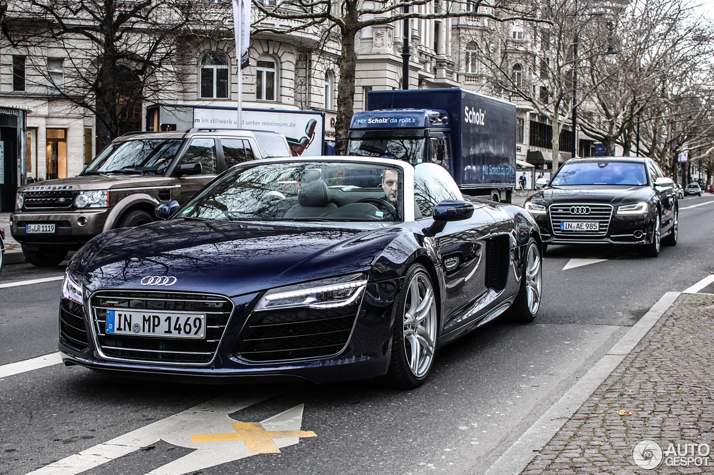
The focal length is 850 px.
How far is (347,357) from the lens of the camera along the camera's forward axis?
429cm

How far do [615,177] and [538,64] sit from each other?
107 ft

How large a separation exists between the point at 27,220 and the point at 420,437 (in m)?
9.01

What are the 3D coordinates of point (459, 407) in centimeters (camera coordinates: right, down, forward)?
(55, 92, 459)

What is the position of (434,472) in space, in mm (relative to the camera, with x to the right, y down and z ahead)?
(324, 981, 3547)

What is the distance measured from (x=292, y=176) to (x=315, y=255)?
1.41m

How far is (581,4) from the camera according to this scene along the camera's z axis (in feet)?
133

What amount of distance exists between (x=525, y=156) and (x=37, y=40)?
5713 cm

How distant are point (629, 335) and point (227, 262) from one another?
3404 millimetres

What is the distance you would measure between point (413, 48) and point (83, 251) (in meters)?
44.7

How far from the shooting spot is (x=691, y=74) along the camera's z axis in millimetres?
53969

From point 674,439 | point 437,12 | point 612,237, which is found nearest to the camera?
point 674,439

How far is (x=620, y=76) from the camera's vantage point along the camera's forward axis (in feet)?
166

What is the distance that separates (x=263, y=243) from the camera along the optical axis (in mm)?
4602

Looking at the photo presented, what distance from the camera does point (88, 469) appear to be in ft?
11.5

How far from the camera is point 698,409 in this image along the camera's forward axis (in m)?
4.28

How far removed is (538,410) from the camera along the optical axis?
4.55m

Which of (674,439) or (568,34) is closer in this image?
(674,439)

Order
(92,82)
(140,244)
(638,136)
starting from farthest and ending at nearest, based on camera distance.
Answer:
(638,136) > (92,82) > (140,244)

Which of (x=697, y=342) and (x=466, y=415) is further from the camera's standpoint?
(x=697, y=342)

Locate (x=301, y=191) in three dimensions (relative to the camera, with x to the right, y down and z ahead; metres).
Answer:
(-0.36, -0.30, 5.46)

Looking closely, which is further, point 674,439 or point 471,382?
point 471,382

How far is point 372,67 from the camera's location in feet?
145
